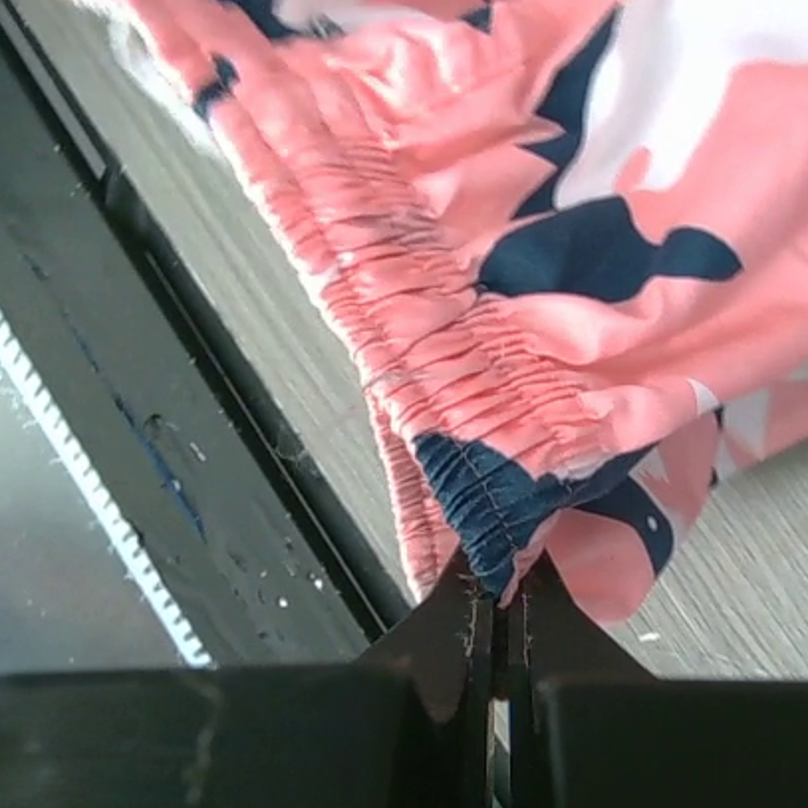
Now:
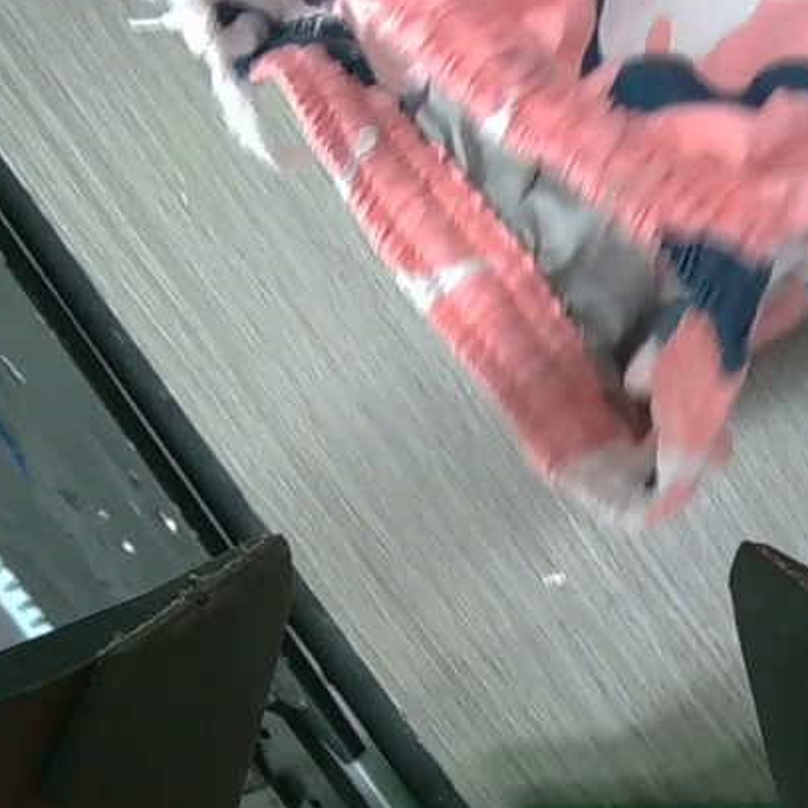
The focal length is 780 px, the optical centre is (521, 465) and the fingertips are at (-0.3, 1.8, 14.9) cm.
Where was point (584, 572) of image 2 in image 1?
[676, 631]
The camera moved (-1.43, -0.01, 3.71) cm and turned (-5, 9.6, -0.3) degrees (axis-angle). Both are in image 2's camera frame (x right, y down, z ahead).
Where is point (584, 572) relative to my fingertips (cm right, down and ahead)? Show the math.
Match in image 1: (676, 631)
Lens distortion: small
With the camera's turn undone = (676, 631) rotated by (5, -9.6, 0.3) degrees = (541, 559)
Parallax in x = 541 - 584 = -43 px
Pixels from centre = 541 - 521 = 20 px
Depth = (focal length * move right - pixels from centre * move ahead) / parallax = (780 * (-1.43) - 20 * 3.71) / (-43) = (-1115.4 - 74.2) / (-43) = -1189.6 / (-43) = 27.7 cm
Right of the camera = (x - centre x) * depth / focal length = (584 - 521) * 27.7 / 780 = 2.2 cm
Down from the camera = (y - centre y) * depth / focal length = (572 - 465) * 27.7 / 780 = 3.8 cm
From the fingertips = (right, down, depth) - fingertips = (2.2, 3.8, 27.7) - (-0.3, 1.8, 14.9) = (2.5, 2.0, 12.8) cm
Is that point where the fingertips would close? no
